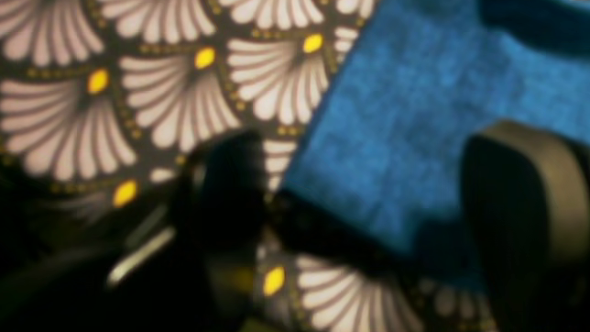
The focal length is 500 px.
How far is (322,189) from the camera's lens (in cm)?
11.7

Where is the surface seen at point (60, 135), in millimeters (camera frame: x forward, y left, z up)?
(126, 53, 7)

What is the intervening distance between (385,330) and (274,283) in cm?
2.9

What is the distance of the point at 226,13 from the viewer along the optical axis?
14.0 centimetres

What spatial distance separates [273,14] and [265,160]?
4.3 centimetres

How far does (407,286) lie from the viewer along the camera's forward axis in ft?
0.39

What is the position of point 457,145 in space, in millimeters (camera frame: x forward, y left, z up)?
(124, -42, 5)

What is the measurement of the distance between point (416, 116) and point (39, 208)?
0.09 m

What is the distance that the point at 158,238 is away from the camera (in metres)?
0.08

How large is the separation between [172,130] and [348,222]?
4.9cm

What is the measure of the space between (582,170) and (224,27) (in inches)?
3.86

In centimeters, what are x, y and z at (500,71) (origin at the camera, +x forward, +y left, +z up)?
(13.2, -5.7, 2.6)

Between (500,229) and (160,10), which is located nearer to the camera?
(500,229)

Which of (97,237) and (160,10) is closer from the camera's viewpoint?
(97,237)

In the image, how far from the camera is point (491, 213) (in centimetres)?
8.9

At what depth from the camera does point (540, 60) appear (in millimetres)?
135

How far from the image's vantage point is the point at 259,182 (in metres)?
0.12

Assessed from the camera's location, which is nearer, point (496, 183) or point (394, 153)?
point (496, 183)

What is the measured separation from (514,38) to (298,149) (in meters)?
0.07

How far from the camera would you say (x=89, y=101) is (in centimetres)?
12.9

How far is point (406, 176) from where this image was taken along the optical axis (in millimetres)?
122
